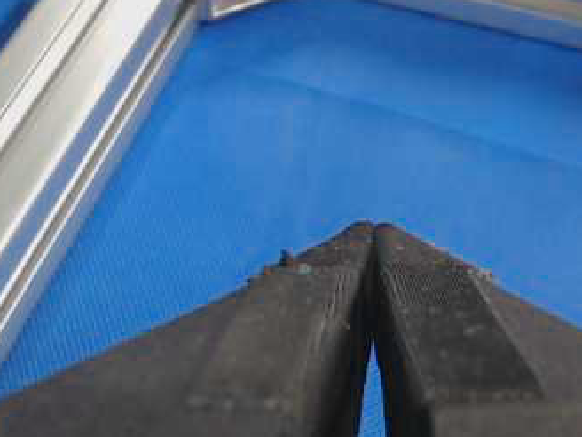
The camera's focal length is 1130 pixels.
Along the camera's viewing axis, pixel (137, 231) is 0.282 metres out.
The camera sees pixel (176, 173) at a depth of 0.294 metres.
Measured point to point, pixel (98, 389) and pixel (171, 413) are 0.007 metres apart.
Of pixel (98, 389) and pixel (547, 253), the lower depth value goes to pixel (98, 389).
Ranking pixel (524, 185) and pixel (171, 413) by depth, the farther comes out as pixel (524, 185).
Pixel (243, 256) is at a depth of 0.277 metres.
